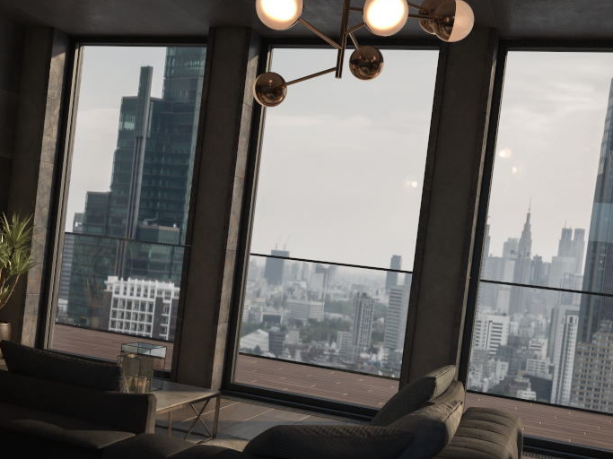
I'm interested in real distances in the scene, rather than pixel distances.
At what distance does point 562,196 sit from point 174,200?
318 cm

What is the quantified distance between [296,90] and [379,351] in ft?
7.36

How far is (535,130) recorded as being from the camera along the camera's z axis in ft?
19.8

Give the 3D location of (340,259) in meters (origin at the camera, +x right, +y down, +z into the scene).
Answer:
(0.27, 0.25, 6.42)

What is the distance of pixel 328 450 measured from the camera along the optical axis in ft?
7.77

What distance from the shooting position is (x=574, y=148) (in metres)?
5.94

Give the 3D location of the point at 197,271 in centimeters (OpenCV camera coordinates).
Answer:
(-91, 35, 651)

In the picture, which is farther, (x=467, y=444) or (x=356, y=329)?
(x=356, y=329)

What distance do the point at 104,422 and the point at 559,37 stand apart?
4666 millimetres

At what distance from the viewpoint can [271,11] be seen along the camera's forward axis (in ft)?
10.2

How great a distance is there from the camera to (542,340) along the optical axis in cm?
590

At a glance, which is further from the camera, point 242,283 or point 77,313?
point 77,313

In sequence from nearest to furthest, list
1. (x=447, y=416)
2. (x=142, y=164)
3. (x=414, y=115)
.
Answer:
(x=447, y=416) → (x=414, y=115) → (x=142, y=164)

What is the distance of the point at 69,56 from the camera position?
24.0ft

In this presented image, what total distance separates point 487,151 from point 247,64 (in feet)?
6.61

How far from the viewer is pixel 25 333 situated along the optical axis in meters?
7.02

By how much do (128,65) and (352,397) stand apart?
11.6 ft

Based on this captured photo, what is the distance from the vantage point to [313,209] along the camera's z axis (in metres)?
6.52

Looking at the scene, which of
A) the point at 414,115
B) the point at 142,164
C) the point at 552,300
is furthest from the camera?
the point at 142,164

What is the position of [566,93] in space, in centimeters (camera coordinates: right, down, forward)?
(189, -99, 598)

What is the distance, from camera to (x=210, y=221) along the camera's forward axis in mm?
6503

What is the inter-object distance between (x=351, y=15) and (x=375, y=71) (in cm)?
168

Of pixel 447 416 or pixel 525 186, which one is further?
pixel 525 186
